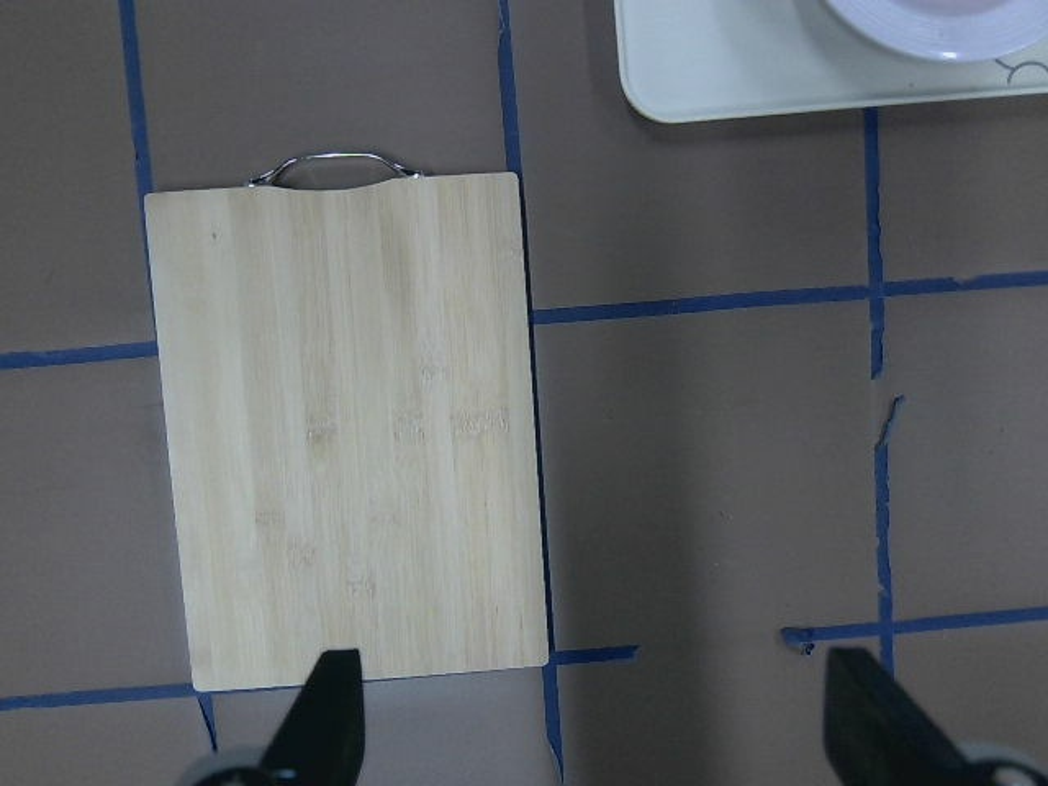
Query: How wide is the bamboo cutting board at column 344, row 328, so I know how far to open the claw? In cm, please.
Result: 24.0
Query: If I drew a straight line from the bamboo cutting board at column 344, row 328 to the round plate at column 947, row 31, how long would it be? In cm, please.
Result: 44.5
